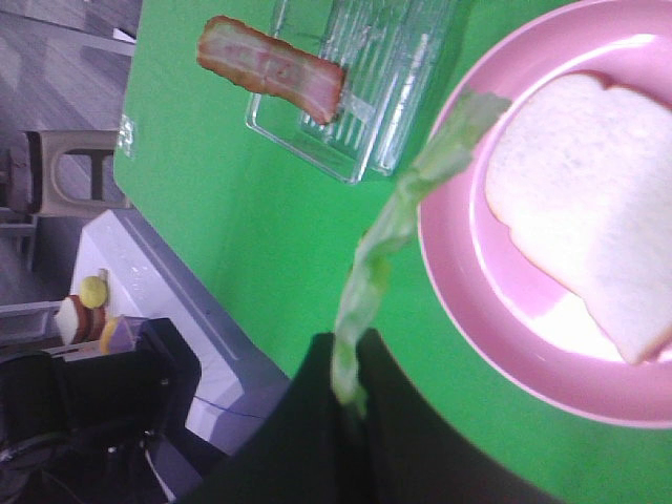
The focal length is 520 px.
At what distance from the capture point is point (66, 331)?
1.273m

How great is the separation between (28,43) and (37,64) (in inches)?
8.40

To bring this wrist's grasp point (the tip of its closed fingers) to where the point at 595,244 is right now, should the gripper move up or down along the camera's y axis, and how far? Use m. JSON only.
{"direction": "up", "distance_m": 0.026}

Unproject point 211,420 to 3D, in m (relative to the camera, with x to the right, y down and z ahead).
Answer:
(-0.242, 0.363, 1.020)

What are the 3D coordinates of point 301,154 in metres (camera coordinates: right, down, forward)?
(-0.026, -0.058, 0.389)

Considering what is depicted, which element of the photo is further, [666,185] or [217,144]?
[217,144]

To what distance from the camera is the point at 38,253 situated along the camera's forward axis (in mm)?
2826

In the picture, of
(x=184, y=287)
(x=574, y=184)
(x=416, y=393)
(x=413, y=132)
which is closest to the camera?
(x=416, y=393)

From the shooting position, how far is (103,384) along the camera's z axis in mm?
520

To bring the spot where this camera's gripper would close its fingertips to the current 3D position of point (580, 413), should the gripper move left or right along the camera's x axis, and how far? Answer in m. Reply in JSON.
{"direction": "right", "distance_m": 0.123}

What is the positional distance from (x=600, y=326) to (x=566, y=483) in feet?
0.333

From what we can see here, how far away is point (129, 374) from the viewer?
0.539 meters

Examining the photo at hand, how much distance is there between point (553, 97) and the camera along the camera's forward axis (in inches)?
11.31

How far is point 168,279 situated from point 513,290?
0.955 m

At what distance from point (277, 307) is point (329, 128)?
17.1cm

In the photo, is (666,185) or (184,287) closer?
(666,185)

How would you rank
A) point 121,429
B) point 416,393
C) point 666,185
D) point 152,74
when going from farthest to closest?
point 152,74
point 121,429
point 666,185
point 416,393

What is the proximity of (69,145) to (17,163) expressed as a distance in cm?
21.2

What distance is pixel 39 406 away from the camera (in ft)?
1.547

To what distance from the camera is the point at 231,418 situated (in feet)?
3.340

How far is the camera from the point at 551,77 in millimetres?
297

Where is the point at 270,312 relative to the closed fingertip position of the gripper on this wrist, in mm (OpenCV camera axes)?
(-63, 44, 374)

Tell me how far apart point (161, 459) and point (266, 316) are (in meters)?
0.217

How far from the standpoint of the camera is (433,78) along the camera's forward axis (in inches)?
14.41

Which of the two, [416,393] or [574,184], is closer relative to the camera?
[416,393]

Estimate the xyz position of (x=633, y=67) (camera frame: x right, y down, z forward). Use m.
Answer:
(0.152, -0.085, 0.271)

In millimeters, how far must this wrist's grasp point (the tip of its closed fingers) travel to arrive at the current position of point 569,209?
202
